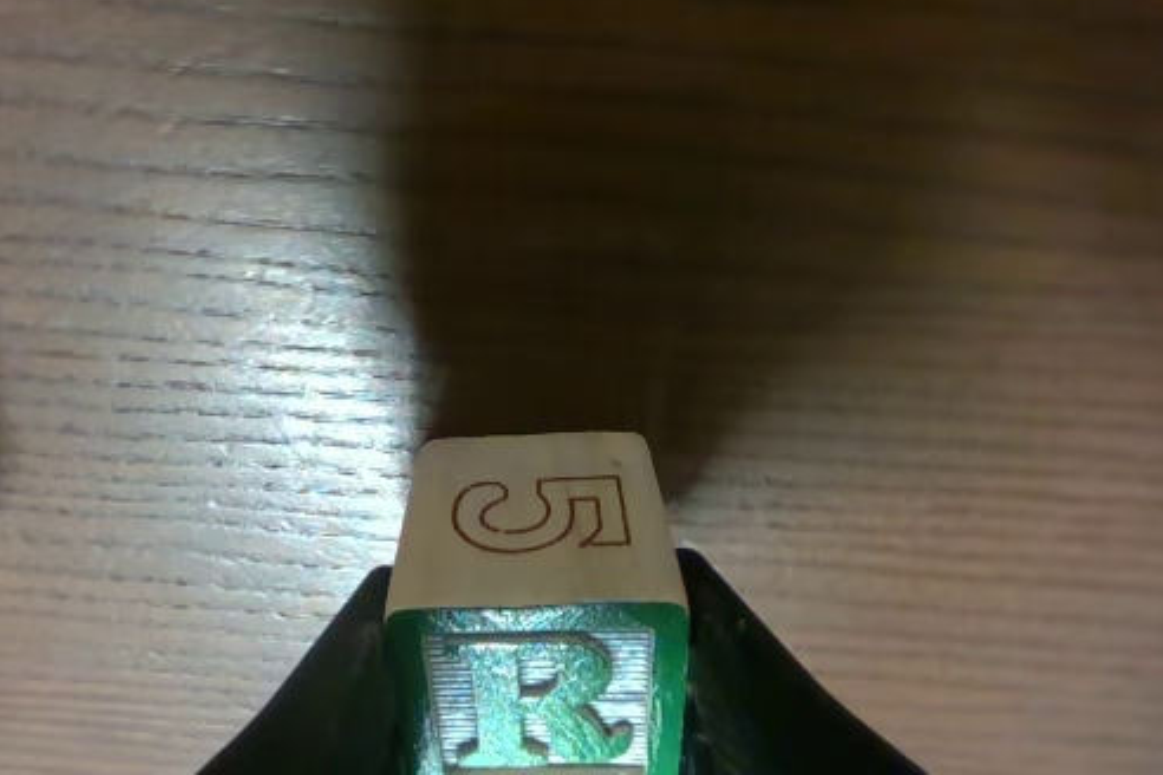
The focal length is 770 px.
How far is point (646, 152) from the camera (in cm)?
8.4
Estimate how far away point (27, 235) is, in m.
0.089
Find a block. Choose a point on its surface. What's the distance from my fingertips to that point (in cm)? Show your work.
Where the fingertips would meet: at (518, 628), depth ≈ 9.5 cm
Block: at (535, 601), depth ≈ 7.9 cm
Forward = object depth − fingertip depth = 7.9 − 9.5 = -1.6 cm
Right of the fingertips ≈ 0.2 cm
Down from the fingertips ≈ -0.9 cm
Straight-line distance = √(forward² + right² + down²) = √((-1.6)² + 0.2² + (-0.9)²) = 1.8 cm
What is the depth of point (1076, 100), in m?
0.081
